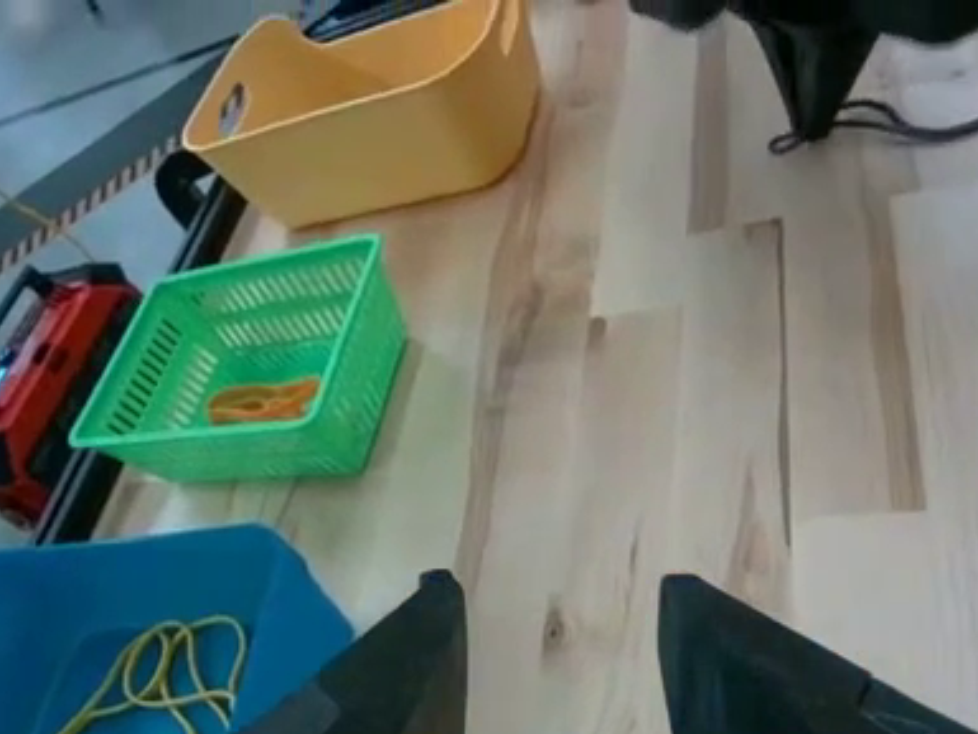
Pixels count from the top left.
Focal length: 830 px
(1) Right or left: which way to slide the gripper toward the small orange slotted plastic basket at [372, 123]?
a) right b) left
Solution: b)
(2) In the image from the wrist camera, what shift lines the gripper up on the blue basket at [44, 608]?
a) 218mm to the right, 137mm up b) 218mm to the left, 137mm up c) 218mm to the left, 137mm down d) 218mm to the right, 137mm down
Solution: c)
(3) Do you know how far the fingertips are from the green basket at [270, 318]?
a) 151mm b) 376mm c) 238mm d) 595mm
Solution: b)
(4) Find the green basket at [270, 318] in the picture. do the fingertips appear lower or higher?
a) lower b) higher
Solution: a)
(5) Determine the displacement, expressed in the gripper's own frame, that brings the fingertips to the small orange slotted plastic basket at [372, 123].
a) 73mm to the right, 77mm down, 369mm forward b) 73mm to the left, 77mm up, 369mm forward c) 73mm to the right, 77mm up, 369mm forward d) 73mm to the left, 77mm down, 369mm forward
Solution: b)
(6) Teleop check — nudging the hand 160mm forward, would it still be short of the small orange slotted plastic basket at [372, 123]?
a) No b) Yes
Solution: b)
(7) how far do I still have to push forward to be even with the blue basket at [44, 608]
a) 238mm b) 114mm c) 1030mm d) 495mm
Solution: a)
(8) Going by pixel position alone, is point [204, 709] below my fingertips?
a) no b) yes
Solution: b)
